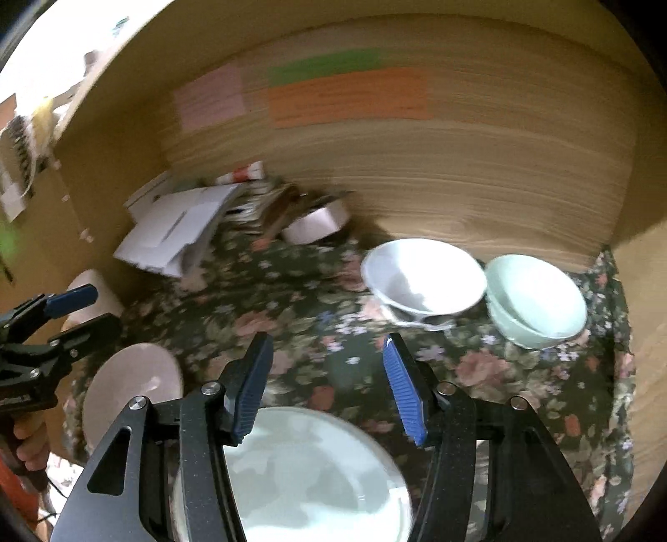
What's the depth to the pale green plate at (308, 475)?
Around 6.8 inches
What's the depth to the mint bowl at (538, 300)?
Around 10.0 inches
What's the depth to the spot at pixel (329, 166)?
Around 12.9 inches
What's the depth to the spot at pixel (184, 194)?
Around 13.4 inches
